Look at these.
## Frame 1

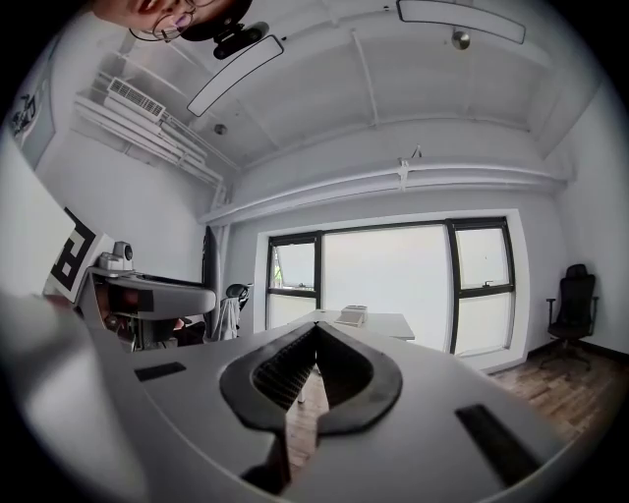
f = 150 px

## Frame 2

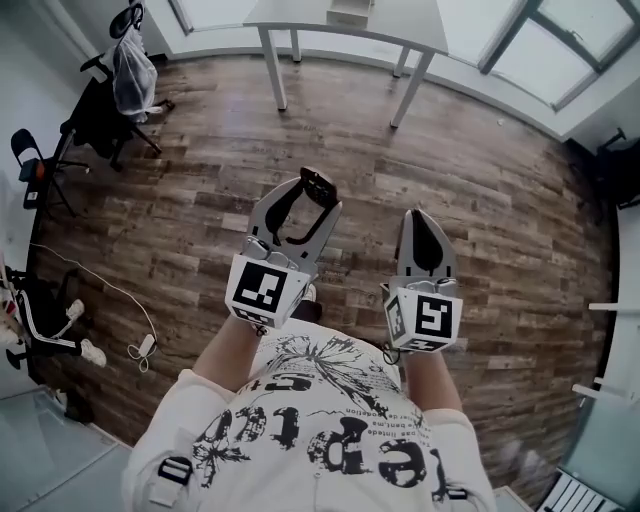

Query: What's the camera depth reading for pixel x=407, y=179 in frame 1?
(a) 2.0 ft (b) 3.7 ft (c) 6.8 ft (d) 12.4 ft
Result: b
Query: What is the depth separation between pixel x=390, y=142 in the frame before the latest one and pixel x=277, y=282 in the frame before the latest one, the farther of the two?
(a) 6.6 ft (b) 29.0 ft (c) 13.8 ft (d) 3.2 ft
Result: d
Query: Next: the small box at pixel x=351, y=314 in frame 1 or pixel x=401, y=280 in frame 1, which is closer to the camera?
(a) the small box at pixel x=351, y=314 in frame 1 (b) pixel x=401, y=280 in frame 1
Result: a
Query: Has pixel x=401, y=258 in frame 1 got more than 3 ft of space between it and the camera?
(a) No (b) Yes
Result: b
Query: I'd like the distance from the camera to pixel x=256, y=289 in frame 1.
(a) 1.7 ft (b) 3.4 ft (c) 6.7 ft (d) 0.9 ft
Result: c
